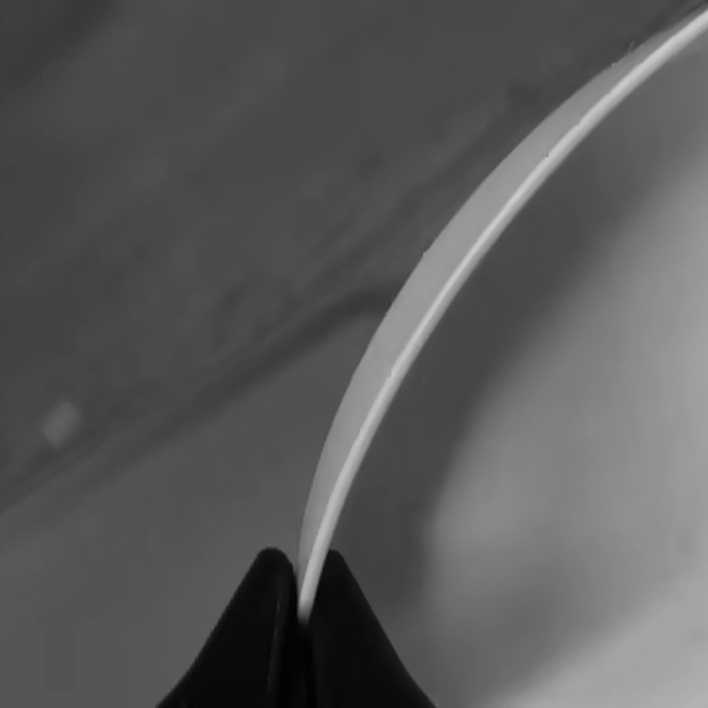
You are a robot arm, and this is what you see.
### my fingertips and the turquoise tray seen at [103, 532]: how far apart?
27.8cm

